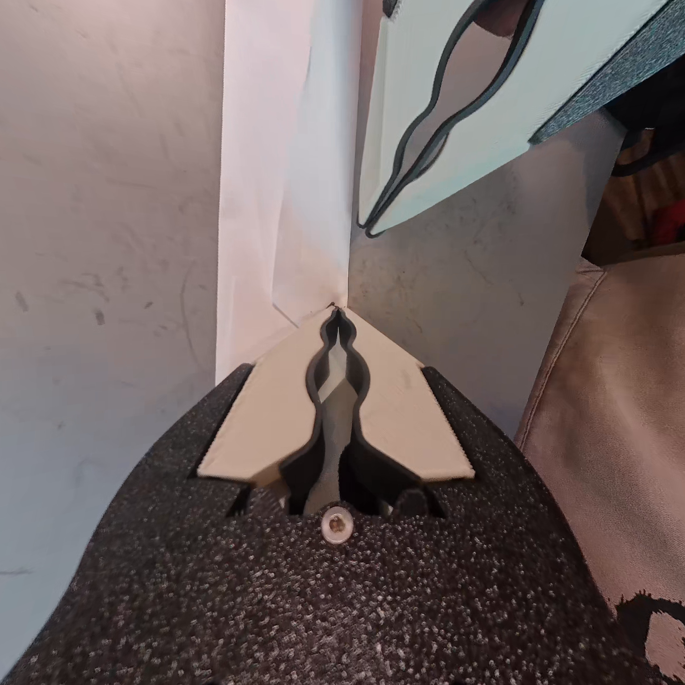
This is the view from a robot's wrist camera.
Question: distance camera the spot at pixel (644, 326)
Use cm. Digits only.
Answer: 22.1

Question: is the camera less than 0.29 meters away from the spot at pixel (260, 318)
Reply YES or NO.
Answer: YES

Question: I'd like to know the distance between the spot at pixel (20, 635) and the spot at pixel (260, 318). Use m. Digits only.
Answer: 0.142

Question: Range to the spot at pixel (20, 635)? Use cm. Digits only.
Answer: 10.2

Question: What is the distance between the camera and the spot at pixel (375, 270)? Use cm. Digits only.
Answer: 16.5

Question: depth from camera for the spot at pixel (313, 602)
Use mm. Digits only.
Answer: 43

